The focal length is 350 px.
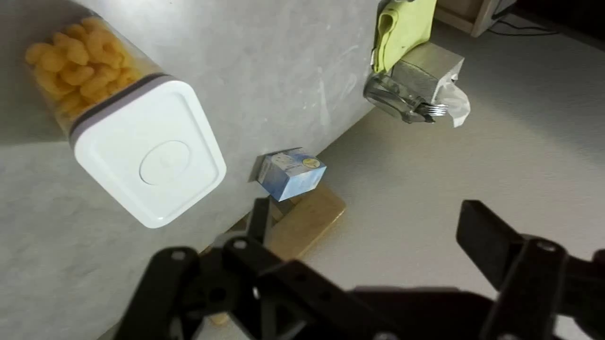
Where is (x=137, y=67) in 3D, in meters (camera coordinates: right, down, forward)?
(-0.149, -0.094, 0.312)

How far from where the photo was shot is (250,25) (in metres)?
0.499

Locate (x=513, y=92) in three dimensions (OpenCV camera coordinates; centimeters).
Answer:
(63.2, -23.8, 104.3)

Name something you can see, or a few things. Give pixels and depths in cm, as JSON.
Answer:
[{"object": "lid", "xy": [151, 151], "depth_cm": 30.2}]

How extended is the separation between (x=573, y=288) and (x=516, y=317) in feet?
0.181

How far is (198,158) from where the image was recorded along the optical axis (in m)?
0.348

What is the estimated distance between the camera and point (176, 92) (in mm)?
280

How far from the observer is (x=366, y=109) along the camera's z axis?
0.945 metres

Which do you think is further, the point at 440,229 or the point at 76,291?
the point at 440,229

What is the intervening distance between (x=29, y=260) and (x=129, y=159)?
1.099 ft

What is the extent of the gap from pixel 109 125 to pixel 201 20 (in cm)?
24.1

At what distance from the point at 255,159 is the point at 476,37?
923 mm

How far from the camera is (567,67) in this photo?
105.8 centimetres

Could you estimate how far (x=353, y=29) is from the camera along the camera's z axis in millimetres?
681

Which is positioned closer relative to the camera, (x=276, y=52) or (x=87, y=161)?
(x=87, y=161)

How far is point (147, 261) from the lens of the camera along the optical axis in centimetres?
68.3

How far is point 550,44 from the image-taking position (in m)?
1.117
